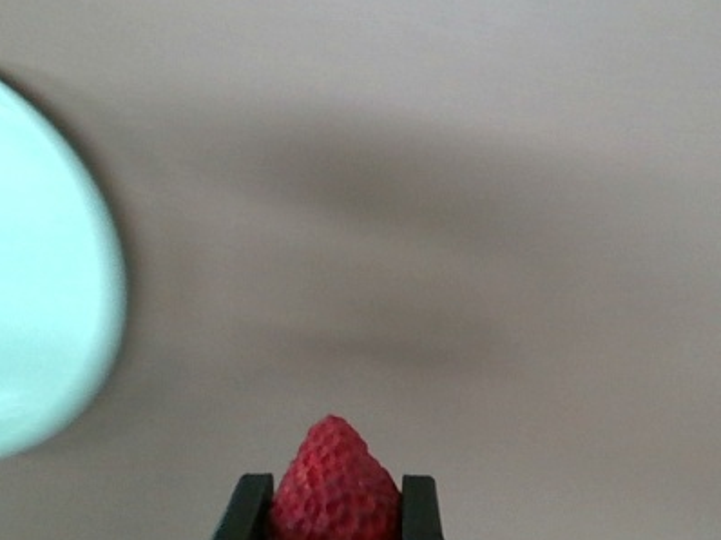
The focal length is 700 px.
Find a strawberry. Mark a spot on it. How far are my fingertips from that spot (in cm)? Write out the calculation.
Where the fingertips would meet: at (334, 516), depth ~ 16.4 cm
Strawberry: at (334, 515), depth ~ 13.6 cm
Forward = object depth - fingertip depth = 13.6 - 16.4 = -2.8 cm
Right of the fingertips ~ 0.2 cm
Down from the fingertips ~ -1.1 cm
Total distance = sqrt(forward**2 + right**2 + down**2) = sqrt((-2.8)**2 + 0.2**2 + (-1.1)**2) = 3.0 cm
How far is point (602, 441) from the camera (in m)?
0.348
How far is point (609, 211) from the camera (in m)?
0.313
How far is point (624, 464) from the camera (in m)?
0.352
